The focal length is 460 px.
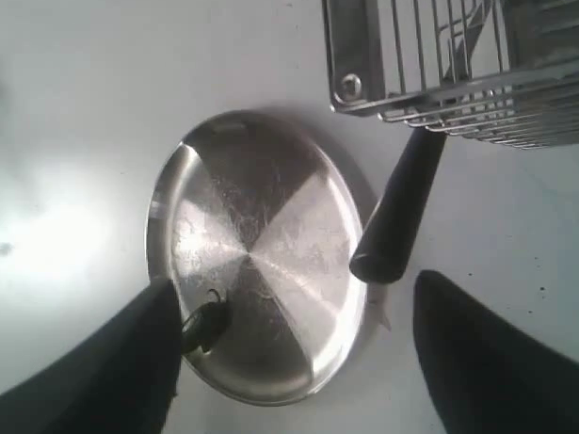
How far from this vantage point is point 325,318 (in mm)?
382

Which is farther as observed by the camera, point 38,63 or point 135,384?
point 38,63

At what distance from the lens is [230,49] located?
442 millimetres

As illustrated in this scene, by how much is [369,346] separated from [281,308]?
0.279 ft

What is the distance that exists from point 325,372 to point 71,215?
40.6cm

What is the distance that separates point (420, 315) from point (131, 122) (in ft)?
1.62

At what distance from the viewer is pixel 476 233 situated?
31.5 centimetres

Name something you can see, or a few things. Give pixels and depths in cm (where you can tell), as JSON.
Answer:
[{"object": "knife", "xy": [399, 212], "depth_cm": 16.7}, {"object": "wire holder", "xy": [362, 50]}]

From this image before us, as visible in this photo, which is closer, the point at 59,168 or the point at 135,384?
the point at 135,384

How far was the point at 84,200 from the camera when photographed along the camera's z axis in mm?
588

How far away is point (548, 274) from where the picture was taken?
29.2 centimetres

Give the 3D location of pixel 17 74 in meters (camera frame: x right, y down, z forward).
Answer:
(-0.410, -0.214, 0.694)

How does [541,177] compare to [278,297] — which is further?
[278,297]

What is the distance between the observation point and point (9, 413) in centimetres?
6.8

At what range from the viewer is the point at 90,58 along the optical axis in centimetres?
58.0

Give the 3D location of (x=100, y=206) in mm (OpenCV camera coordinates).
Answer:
(-232, -13, 569)

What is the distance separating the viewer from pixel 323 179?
381 mm

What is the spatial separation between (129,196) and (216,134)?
15.8 centimetres
